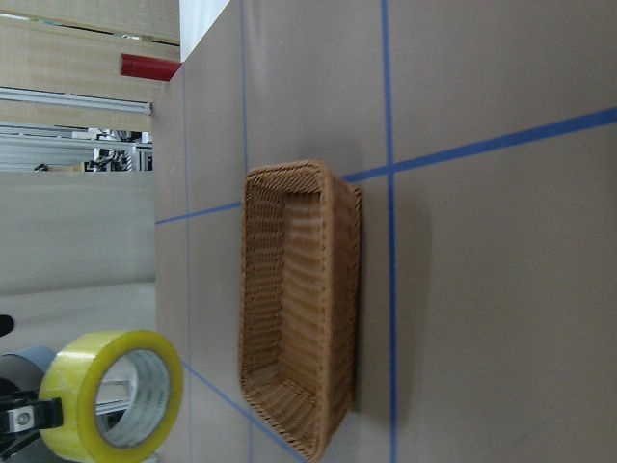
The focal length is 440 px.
How far away from the viewer does the spot at column 606, row 185 sit? -> 29.6 centimetres
How far do you reckon the spot at column 292, row 357 is from the spot at column 332, row 202? -> 27.7 centimetres
Seen from the camera, which is farther off, the spot at column 225, row 239 or the spot at column 330, row 259? -> The spot at column 225, row 239
How far is the spot at column 196, row 374 from where the picture was taken? -> 96.6 centimetres
